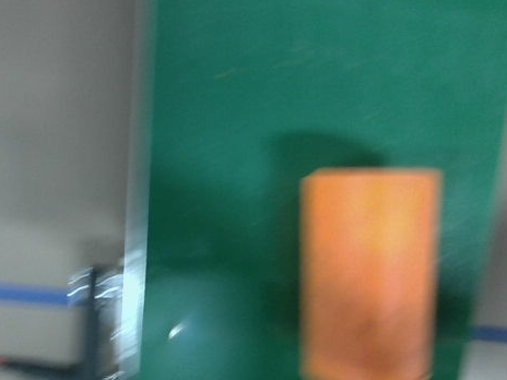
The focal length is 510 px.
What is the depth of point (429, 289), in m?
0.220
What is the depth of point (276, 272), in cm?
22.1
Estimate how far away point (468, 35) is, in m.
0.206
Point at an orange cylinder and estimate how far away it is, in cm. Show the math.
Position in the image: (368, 236)
Opposite edges: (301, 281), (435, 284)
Size in pixels = √((435 - 301)² + (284 - 281)²) = 134 px
True size ≈ 5.8 cm
Distance = focal length · true size / size in pixels = 510 · 5.8 / 134 = 22.1 cm
